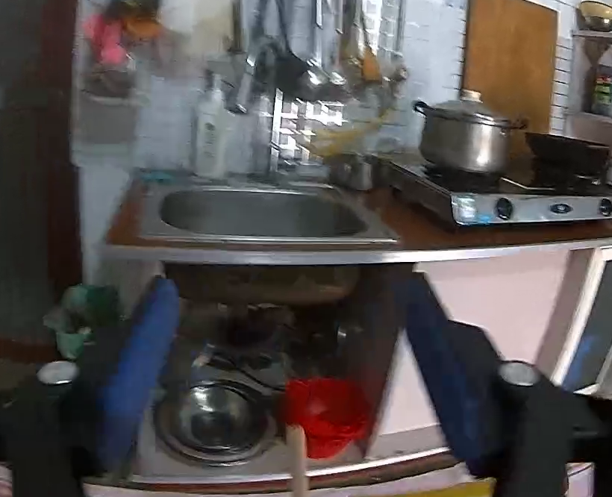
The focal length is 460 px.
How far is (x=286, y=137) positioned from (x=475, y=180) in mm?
543

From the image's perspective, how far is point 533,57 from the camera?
4.719ft

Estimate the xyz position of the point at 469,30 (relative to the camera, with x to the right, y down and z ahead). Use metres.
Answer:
(0.559, -0.706, 1.345)

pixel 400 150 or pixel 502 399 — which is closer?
pixel 502 399

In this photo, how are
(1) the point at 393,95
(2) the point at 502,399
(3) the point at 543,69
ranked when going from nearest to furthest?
(2) the point at 502,399, (1) the point at 393,95, (3) the point at 543,69

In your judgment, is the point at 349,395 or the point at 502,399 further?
the point at 349,395

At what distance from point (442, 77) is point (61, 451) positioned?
1.526 meters

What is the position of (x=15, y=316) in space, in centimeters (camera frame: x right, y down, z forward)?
(-101.1, 28.2, 138.8)

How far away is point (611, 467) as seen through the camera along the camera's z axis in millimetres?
67

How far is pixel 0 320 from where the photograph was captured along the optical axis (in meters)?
1.380

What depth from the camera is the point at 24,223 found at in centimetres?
127.6

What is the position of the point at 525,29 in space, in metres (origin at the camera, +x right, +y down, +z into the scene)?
(0.809, -0.756, 1.395)

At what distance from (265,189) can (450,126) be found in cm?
50.6

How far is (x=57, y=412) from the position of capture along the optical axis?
7.4 cm

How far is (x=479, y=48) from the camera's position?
1374 millimetres

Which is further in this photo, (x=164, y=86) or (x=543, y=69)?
(x=543, y=69)

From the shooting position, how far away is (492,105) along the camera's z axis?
1.454 meters

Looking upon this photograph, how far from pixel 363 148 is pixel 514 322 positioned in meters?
0.688

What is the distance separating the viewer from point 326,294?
100.9cm

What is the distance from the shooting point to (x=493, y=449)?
0.245ft

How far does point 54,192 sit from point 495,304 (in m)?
1.300

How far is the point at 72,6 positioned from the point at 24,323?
1077 millimetres

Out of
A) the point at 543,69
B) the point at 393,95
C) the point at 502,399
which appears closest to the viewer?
the point at 502,399
